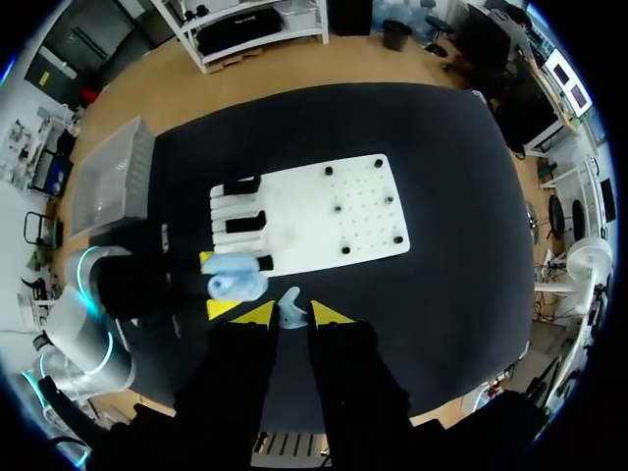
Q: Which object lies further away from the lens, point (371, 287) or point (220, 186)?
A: point (220, 186)
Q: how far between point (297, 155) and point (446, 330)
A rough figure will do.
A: around 15 inches
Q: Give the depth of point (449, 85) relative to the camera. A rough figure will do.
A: around 43 inches
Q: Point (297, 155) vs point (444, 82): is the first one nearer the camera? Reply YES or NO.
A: YES
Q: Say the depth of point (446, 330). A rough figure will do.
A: around 10 inches
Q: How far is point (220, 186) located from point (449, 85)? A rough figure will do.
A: around 77 inches
